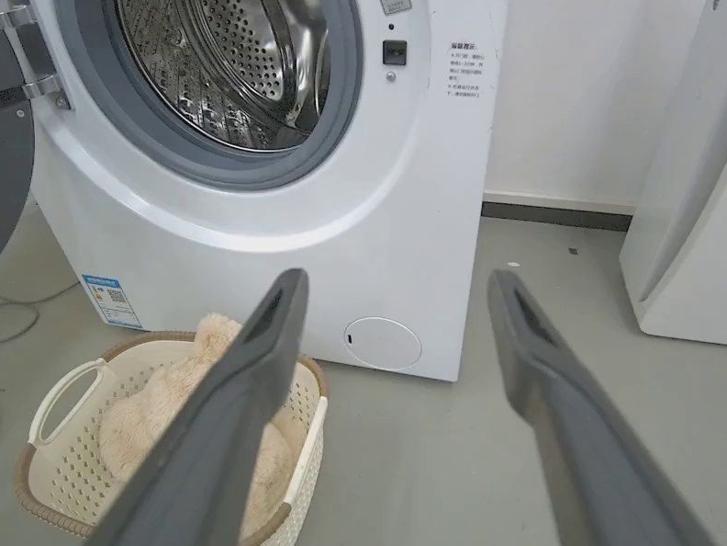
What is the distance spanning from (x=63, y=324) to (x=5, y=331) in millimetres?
109

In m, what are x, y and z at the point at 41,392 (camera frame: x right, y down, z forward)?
(-0.511, 0.190, 0.739)

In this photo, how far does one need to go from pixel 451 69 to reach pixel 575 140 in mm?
613

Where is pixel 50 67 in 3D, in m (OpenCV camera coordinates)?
(-0.361, -0.237, 0.520)

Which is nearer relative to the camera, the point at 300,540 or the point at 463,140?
the point at 463,140

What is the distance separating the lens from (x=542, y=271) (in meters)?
0.90

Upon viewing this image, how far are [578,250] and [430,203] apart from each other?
605 millimetres

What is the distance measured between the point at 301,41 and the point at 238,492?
849mm

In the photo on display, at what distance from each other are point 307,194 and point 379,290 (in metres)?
0.15

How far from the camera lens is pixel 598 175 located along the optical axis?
2.995ft

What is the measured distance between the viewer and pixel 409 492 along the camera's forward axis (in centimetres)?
57.9

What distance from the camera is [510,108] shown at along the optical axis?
872 millimetres

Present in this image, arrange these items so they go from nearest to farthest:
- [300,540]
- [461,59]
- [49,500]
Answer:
[461,59], [49,500], [300,540]

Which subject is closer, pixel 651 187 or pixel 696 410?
pixel 696 410

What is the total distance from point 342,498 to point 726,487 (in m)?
0.49

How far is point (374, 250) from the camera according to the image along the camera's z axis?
54.5cm

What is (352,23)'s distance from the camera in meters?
0.41

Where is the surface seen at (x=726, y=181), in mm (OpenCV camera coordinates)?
(459, -115, 530)

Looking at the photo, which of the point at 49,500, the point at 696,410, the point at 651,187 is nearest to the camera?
the point at 49,500

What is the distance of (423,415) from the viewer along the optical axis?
66.5cm

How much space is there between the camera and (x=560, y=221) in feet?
3.29

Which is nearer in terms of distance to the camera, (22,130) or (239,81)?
(22,130)

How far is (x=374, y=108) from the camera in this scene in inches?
17.78
